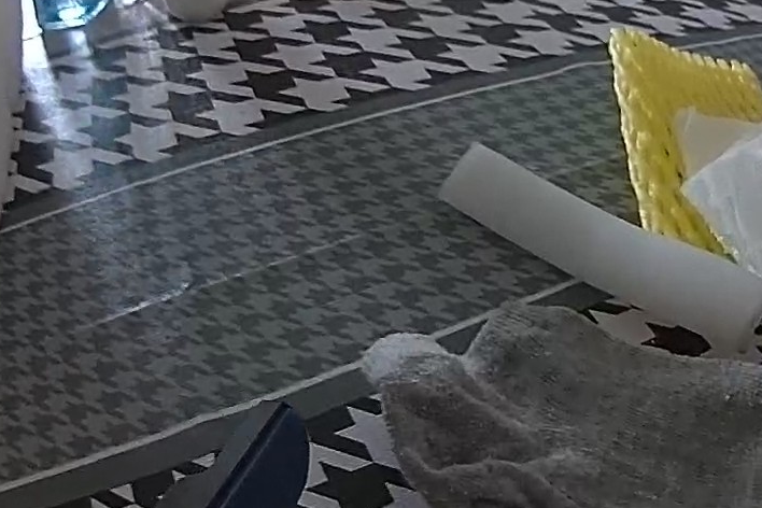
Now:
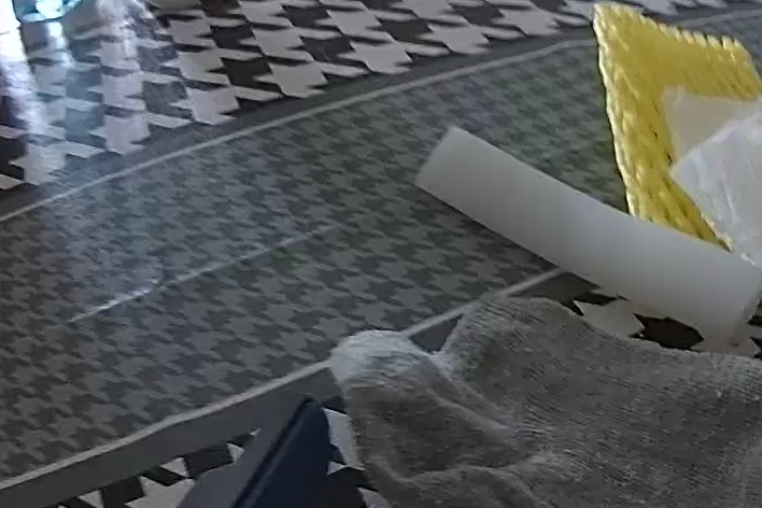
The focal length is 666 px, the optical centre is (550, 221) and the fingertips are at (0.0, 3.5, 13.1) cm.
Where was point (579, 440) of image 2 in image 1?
[595, 439]
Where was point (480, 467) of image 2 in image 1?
[504, 461]
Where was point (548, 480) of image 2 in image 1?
[566, 475]
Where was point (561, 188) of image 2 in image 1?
[577, 203]
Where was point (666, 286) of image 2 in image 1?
[677, 297]
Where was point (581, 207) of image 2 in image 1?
[597, 221]
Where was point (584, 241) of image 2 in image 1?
[600, 253]
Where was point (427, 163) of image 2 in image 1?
[449, 177]
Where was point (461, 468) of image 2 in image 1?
[487, 462]
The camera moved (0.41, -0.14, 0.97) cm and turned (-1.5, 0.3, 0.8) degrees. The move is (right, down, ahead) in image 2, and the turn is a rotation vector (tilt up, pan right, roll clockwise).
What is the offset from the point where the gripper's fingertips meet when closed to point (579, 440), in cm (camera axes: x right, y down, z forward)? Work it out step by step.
Same point in image 1: (595, 439)
Lens distortion: small
Corrected for the turn = (595, 439) rotated by (1.5, -0.3, -0.8) degrees = (594, 419)
Shift in y = 419 - 440 = -21 px
Pixels from centre = 419 - 221 = 198 px
Depth = (focal length · move down - pixels from centre · move ahead) / shift = (666 · (-0.14) - 198 · 0.97) / (-21) = (-93.24 - 192.06) / (-21) = -285.3 / (-21) = 13.6 cm
Right of the camera ≈ 0.6 cm
Down from the camera ≈ 4.7 cm
Offset = (right, down, depth) - fingertips = (0.6, 4.7, 13.6) - (0.0, 3.5, 13.1) = (0.6, 1.2, 0.5) cm
Between the fingers? maybe
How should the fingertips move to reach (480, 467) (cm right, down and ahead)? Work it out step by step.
Same point in image 1: (504, 461)
Lens distortion: small
Corrected for the turn = (504, 461) rotated by (1.5, -0.3, -0.8) degrees = (504, 442)
Shift in y = 442 - 467 = -25 px
Pixels from centre = 442 - 221 = 221 px
Depth = (focal length · move down - pixels from centre · move ahead) / shift = (666 · (-0.14) - 221 · 0.97) / (-25) = (-93.24 - 214.37) / (-25) = -307.61 / (-25) = 12.3 cm
Right of the camera ≈ -1.4 cm
Down from the camera ≈ 4.8 cm
Offset = (right, down, depth) - fingertips = (-1.4, 4.8, 12.3) - (0.0, 3.5, 13.1) = (-1.4, 1.3, -0.8) cm
Between the fingers? maybe
